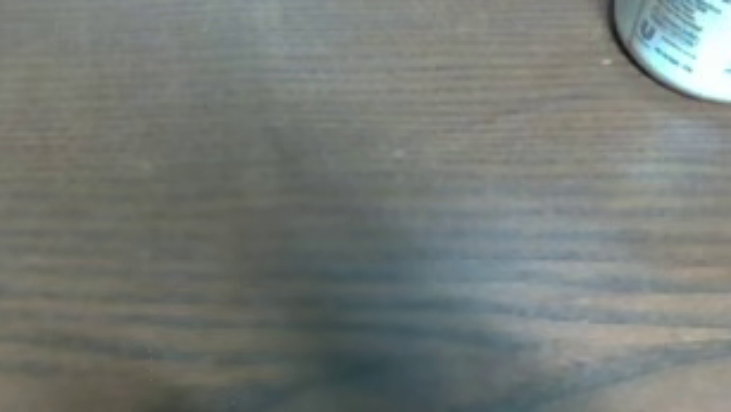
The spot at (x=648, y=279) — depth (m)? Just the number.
0.227
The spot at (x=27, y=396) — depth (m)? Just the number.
0.198
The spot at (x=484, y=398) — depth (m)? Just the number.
0.206
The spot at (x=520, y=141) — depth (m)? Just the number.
0.248
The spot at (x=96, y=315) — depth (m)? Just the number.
0.210
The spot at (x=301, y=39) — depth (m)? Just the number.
0.264
